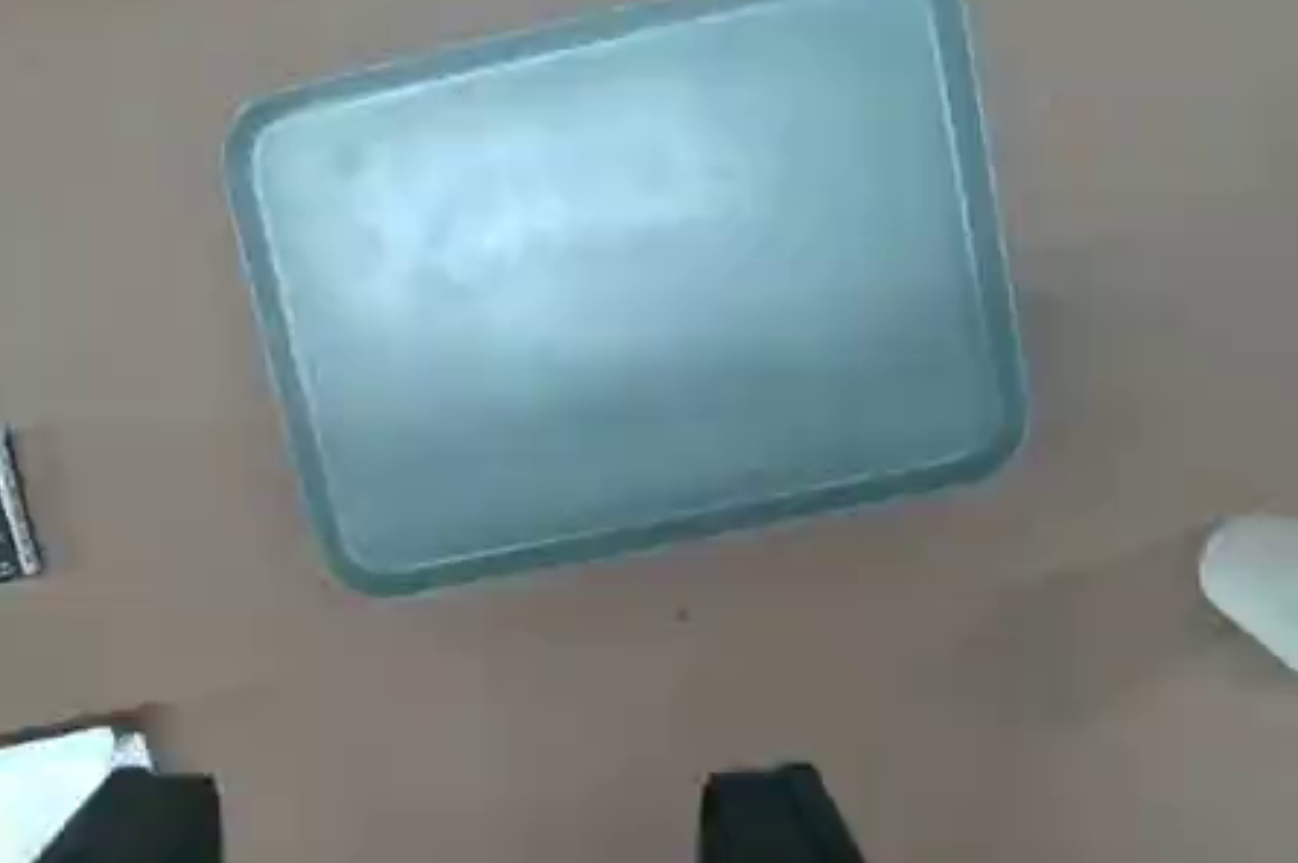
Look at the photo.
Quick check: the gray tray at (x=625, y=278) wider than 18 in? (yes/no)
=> No.
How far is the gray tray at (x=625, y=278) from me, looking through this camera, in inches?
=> 21.3 in.
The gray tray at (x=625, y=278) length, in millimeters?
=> 353 mm.
